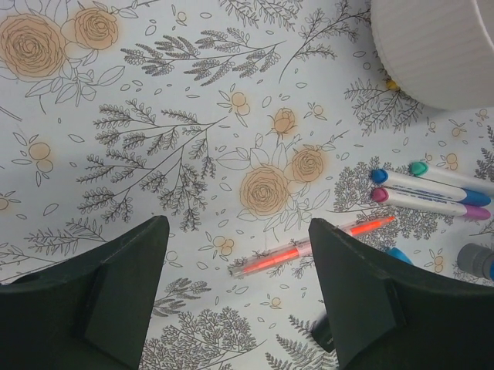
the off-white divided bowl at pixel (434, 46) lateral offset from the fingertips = 11.7 cm to the right
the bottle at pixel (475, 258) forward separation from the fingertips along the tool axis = 4.5 cm
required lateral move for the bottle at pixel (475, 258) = right
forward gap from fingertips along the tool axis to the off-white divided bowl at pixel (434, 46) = 9.9 cm
